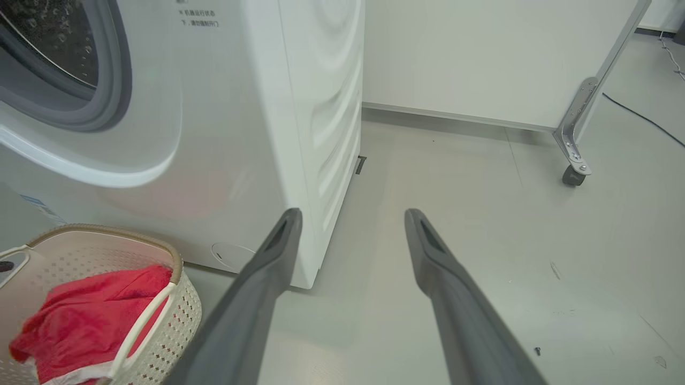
How far is the white wall panel at pixel x=482, y=48 from where the picture was taken? Use a full sentence.

The distance from the camera to the white wall panel at pixel x=482, y=48 is 676 mm.

How far is the small black caster wheel at pixel x=571, y=176 from where the picture was taken? Use a full sentence.

The distance from the camera to the small black caster wheel at pixel x=571, y=176 is 694 mm.

How far is the slanted silver metal strut at pixel x=573, y=146 from where the picture was taken? Use a full sentence.

The distance from the camera to the slanted silver metal strut at pixel x=573, y=146 is 740 mm.

How far is the grey strip at pixel x=443, y=115 from where the picture was taken? Use a full sentence.

The distance from the camera to the grey strip at pixel x=443, y=115 is 830 mm.

How far is the spot at pixel x=177, y=333 from where the picture was taken? Use a full sentence.

The distance from the camera to the spot at pixel x=177, y=333 is 379 mm.

How far is the spot at pixel x=256, y=84 from where the picture was taken? Use a full sentence.

The distance from the camera to the spot at pixel x=256, y=84 is 215 mm.

Is the spot at pixel x=69, y=262 nearer the camera than the spot at pixel x=515, y=195, or is it the reverse? Use a full sentence.

Of the spot at pixel x=69, y=262 and the spot at pixel x=515, y=195, the camera is closer to the spot at pixel x=69, y=262.

camera to the spot at pixel x=505, y=101 distance pls
Use a full sentence.

The camera is separated from the spot at pixel x=505, y=101 by 755 mm.

